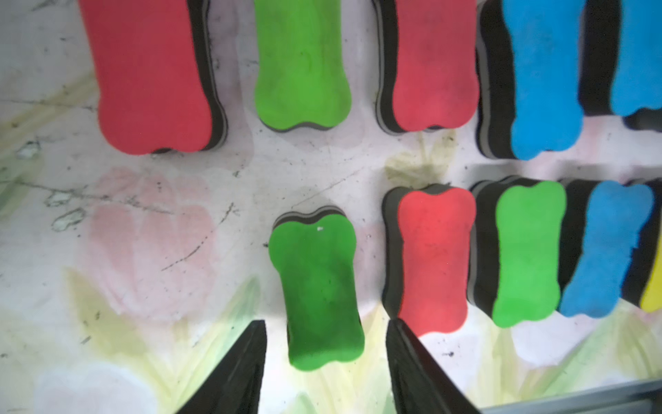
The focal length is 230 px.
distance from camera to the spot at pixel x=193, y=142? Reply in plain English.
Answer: Seen from the camera, the spot at pixel x=193, y=142 lies at a depth of 86 mm.
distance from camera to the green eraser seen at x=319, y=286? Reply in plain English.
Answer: Seen from the camera, the green eraser seen at x=319, y=286 lies at a depth of 107 mm.
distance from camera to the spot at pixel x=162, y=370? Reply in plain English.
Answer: Seen from the camera, the spot at pixel x=162, y=370 lies at a depth of 124 mm.
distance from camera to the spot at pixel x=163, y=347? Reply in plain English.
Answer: Seen from the camera, the spot at pixel x=163, y=347 lies at a depth of 122 mm.
